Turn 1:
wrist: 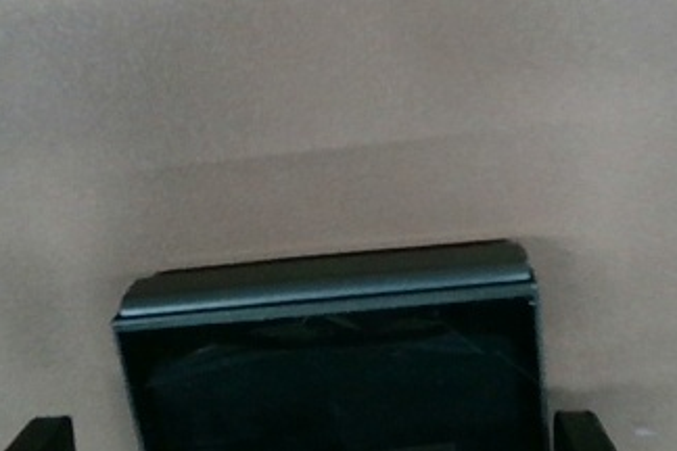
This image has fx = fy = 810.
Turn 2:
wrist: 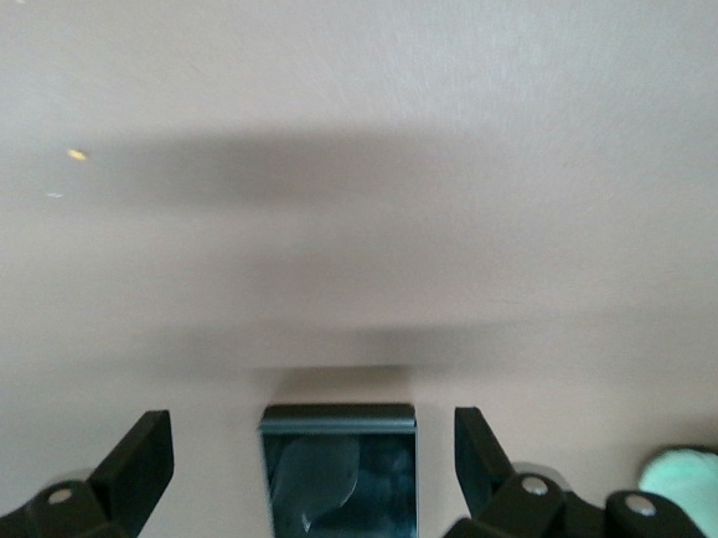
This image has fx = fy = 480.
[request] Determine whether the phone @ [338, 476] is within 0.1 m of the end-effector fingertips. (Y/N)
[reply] Y
